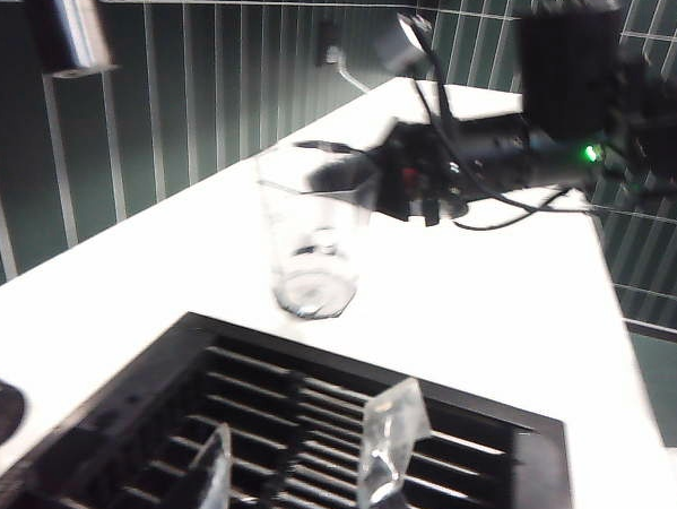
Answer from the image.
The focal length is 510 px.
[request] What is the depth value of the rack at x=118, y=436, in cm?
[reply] Approx. 40.3 cm
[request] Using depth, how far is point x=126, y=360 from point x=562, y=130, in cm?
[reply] Approx. 41.7 cm
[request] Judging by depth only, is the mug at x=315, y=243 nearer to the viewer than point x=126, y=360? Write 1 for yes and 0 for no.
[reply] 1
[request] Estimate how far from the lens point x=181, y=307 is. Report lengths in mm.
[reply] Approx. 572 mm
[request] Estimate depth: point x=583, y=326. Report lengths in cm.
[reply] Approx. 61.8 cm
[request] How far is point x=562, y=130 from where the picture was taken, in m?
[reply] Approx. 0.325 m
